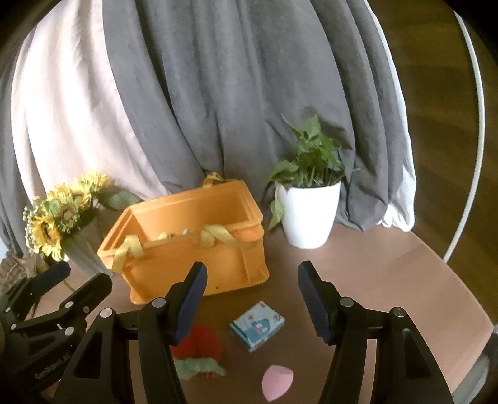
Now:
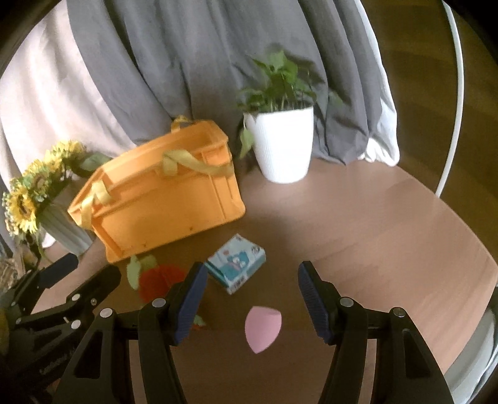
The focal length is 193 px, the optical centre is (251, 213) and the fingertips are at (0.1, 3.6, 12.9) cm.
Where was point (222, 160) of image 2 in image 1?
[255, 237]
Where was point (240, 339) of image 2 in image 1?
[257, 390]
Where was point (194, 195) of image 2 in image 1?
[225, 261]
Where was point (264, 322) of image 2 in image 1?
[278, 378]
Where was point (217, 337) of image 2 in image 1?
[236, 386]
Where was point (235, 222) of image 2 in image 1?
[259, 286]
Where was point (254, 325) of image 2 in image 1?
[270, 380]
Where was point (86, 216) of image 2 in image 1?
[118, 264]
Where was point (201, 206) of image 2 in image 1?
[229, 270]
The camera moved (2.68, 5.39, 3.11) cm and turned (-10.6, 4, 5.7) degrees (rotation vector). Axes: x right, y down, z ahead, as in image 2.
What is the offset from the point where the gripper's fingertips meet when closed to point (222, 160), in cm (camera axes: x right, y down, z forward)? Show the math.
Same point in image 1: (255, 237)
Lens distortion: small
Without the rotation = (255, 237) rotated by (10.6, -4, -5.7) degrees = (242, 201)
Parallax in y = 201 - 160 = 41 px
Pixels from centre = 201 - 213 = -12 px
Depth = (focal length × move down - pixels from centre × move ahead) / parallax = (193 × 5.39 - (-12) × 3.11) / 41 = (1040.27 - (-37.32)) / 41 = 1077.59 / 41 = 26.3 cm
Right of the camera ≈ -4.2 cm
Down from the camera ≈ -7.5 cm
Offset = (right, down, depth) - fingertips = (-4.2, -7.5, 26.3) - (0.1, 3.6, 12.9) = (-4.3, -11.1, 13.4) cm
Would closing now pinch that exact spot? no
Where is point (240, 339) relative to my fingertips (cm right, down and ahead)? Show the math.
Same point in image 1: (257, 390)
Lens distortion: too large to triangulate
Estimated depth ≈ 18.5 cm
Right of the camera ≈ -1.3 cm
Down from the camera ≈ 14.3 cm
Offset = (right, down, depth) - fingertips = (-1.3, 14.3, 18.5) - (0.1, 3.6, 12.9) = (-1.4, 10.7, 5.6) cm
Would closing now pinch that exact spot? no
